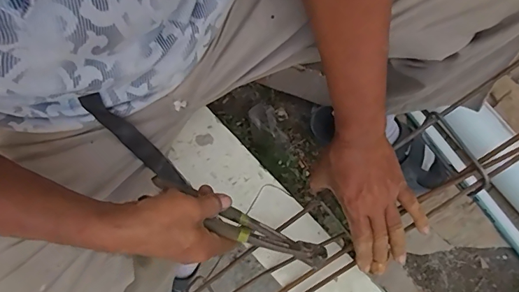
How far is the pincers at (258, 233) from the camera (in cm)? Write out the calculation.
Edges: (208, 219), (325, 258)
Actual size ≈ 14.1 cm
Size in the image = √((325 - 208)² + (258 - 219)²) = 123 px
Focal length ≈ 420 px
Distance from the camera = focal length · actual size / size in the image = 420 · 14.1 / 123 = 48.1 cm
